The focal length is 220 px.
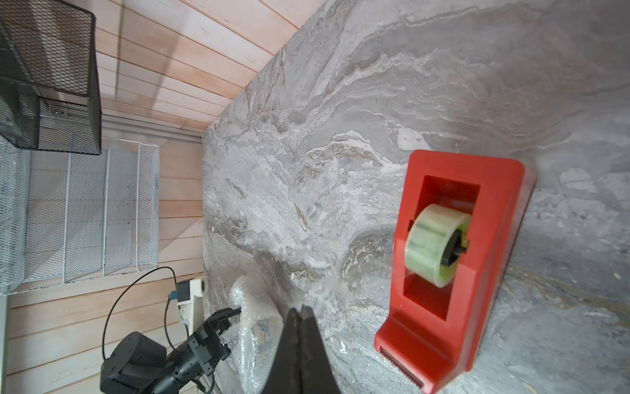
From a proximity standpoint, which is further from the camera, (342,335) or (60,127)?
(60,127)

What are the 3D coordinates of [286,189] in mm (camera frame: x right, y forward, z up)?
(-32, 386, 9)

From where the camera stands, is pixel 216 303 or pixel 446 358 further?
pixel 216 303

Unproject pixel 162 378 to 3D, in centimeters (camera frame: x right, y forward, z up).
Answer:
(-22.6, 35.0, -27.3)

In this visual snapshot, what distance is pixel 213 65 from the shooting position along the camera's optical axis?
464mm

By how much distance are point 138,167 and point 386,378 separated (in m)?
0.748

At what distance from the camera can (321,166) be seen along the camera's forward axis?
0.318 metres

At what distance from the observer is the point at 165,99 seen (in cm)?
59.1

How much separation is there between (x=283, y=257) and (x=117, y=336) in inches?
24.25

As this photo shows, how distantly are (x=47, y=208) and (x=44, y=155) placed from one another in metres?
0.123

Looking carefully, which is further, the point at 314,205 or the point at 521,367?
the point at 314,205

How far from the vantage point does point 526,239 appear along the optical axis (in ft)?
0.513

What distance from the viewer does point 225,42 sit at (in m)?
0.405

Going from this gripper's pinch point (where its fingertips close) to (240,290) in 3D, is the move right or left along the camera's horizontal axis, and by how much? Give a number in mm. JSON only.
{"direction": "left", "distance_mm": 113}

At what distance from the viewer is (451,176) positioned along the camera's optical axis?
135 mm

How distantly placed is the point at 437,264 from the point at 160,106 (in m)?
0.737

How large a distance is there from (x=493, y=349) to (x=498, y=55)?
0.212 meters

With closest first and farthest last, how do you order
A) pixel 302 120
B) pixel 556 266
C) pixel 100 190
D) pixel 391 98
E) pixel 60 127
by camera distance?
pixel 556 266, pixel 391 98, pixel 302 120, pixel 60 127, pixel 100 190

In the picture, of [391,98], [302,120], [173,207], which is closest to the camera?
[391,98]

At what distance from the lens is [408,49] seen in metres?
0.223

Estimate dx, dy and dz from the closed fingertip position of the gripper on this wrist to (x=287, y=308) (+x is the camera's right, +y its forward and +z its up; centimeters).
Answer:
(-3.0, 28.6, -13.3)

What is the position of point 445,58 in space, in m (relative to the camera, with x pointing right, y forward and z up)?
(0.127, 0.197, 0.113)

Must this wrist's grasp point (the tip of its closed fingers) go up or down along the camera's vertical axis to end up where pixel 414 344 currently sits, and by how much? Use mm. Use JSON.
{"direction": "down", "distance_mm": 51}

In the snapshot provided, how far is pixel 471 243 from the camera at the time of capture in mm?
127

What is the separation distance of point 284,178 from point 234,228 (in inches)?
9.86

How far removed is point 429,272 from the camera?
5.32 inches

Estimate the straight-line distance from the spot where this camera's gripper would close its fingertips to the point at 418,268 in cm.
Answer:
8.8
